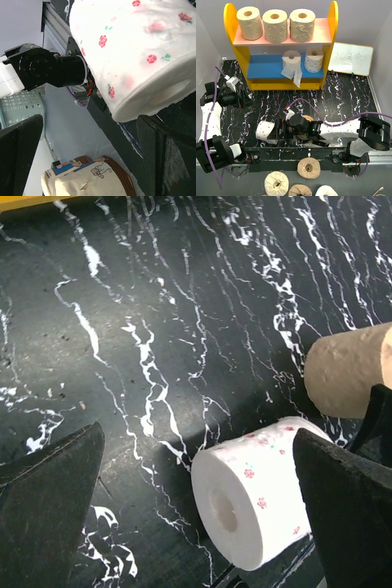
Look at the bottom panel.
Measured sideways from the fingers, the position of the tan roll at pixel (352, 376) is 17.3 cm to the right.
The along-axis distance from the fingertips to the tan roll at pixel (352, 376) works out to 16.8 cm.
